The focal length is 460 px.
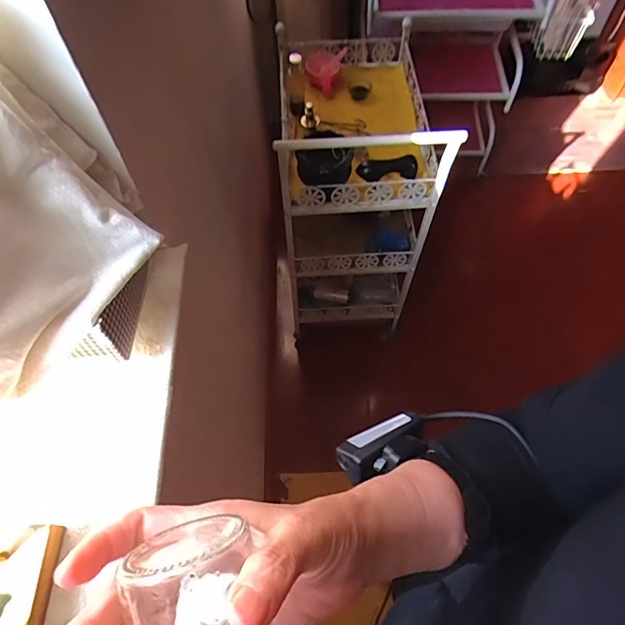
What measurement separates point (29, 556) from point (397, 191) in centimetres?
82.0

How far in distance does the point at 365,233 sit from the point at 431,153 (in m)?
0.275

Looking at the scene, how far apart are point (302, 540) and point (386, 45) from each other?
1.136 metres

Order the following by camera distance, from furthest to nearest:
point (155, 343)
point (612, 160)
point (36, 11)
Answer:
1. point (612, 160)
2. point (155, 343)
3. point (36, 11)

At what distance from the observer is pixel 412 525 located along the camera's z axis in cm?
27.7

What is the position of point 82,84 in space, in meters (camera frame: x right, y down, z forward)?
(-0.178, -0.176, 0.354)

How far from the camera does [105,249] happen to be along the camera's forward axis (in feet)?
1.331

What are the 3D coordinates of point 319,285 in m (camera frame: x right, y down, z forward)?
(0.020, -0.082, 1.365)

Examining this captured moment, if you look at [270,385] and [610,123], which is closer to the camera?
[270,385]

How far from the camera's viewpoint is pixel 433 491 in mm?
294

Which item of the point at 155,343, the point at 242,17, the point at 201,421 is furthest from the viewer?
the point at 201,421

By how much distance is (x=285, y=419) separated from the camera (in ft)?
5.125

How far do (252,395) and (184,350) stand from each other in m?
0.271

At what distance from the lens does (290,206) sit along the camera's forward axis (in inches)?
37.05

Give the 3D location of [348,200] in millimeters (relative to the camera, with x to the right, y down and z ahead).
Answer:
(73, -228, 929)

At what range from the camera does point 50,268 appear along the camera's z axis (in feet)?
1.214

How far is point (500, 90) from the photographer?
140.8 centimetres

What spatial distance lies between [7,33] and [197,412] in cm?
125.6

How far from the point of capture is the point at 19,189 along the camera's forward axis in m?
0.352

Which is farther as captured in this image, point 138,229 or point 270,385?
point 270,385

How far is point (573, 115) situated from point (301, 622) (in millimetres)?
2122

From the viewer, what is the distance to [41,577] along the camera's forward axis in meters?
0.357

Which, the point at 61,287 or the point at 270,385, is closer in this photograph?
the point at 61,287
